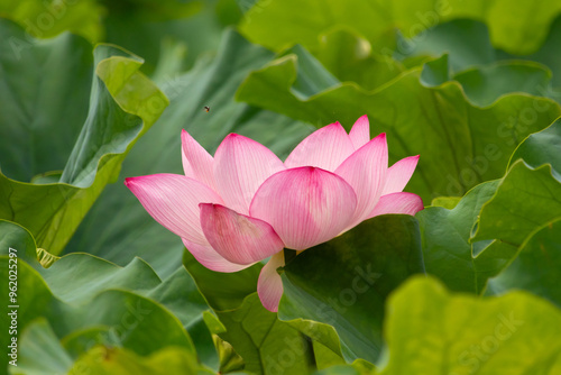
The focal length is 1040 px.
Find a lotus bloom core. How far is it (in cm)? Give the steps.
Pixel: (275, 197)
Opposite edges: (154, 217), (412, 172)
Size in the image = √((412 − 154)² + (217 − 172)²) = 262 px
True size ≈ 18.4 cm
Depth = focal length × true size / size in the image = 1040 × 18.4 / 262 = 73.0 cm
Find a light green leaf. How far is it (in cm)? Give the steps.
Pixel: (162, 153)
Opposite edges: (101, 256), (265, 49)
Size in the image = √((265 − 101)² + (256 − 49)²) = 264 px
True size ≈ 26.8 cm
Depth = focal length × true size / size in the image = 1040 × 26.8 / 264 = 105.6 cm
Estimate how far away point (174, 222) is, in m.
0.742
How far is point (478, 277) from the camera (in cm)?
76.5
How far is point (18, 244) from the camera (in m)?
0.779
